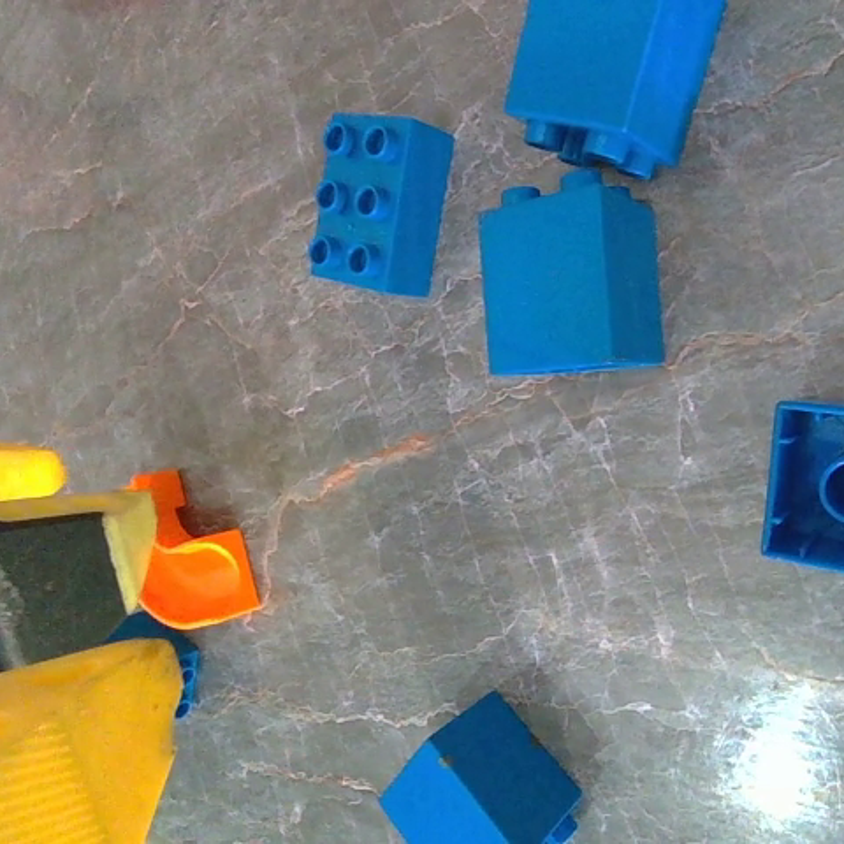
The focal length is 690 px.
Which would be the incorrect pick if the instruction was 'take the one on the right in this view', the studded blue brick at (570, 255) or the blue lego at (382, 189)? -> the blue lego
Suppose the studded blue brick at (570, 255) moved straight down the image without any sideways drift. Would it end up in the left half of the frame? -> no
